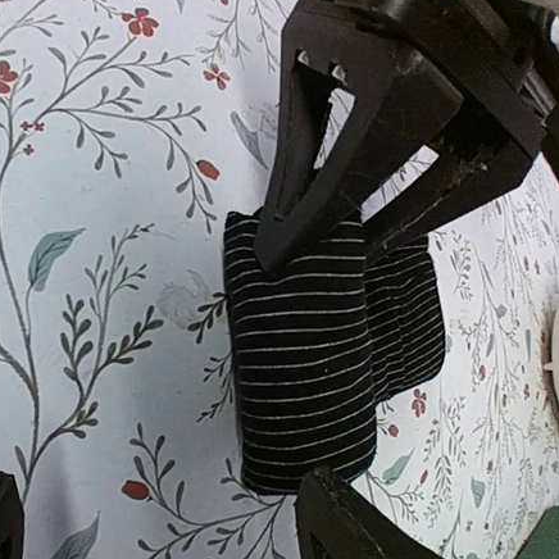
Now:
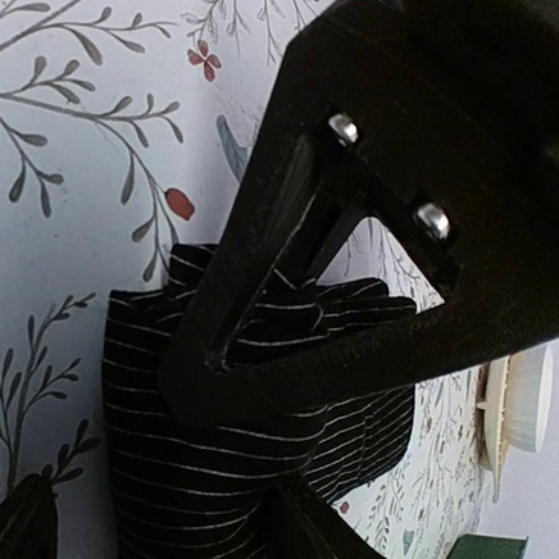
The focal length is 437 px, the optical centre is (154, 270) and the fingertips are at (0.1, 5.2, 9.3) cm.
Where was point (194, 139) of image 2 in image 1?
[214, 128]
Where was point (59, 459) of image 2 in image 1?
[134, 332]
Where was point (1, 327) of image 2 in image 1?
[94, 241]
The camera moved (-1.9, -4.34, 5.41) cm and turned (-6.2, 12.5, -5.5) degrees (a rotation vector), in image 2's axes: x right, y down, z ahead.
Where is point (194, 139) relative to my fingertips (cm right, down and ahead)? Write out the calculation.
Match in image 1: (214, 128)
Lens distortion: small
With the camera's turn undone = (214, 128) rotated by (6.2, -12.5, 5.5) degrees = (135, 77)
Parallax in y = 77 - 139 = -62 px
Pixels from centre = 77 - 270 = -193 px
Depth = (focal length * move down - pixels from centre * move ahead) / parallax = (437 * (-4.34) - (-193) * 5.41) / (-62) = (-1896.58 - (-1044.13)) / (-62) = -852.45 / (-62) = 13.7 cm
Right of the camera = (x - centre x) * depth / focal length = (194 - 154) * 13.7 / 437 = 1.3 cm
Down from the camera = (y - centre y) * depth / focal length = (139 - 270) * 13.7 / 437 = -4.1 cm
From the fingertips = (right, down, depth) - fingertips = (1.3, -4.1, 13.7) - (0.1, 5.2, 9.3) = (1.2, -9.3, 4.4) cm
Between the fingers? no
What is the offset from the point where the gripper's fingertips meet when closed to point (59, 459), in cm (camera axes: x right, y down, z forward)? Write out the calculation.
Match in image 1: (134, 332)
Lens distortion: too large to triangulate
Depth by eye: about 9.9 cm
Right of the camera: about -2.3 cm
Down from the camera: about 4.7 cm
From the fingertips = (right, down, depth) - fingertips = (-2.3, 4.7, 9.9) - (0.1, 5.2, 9.3) = (-2.4, -0.5, 0.6) cm
Between the fingers? maybe
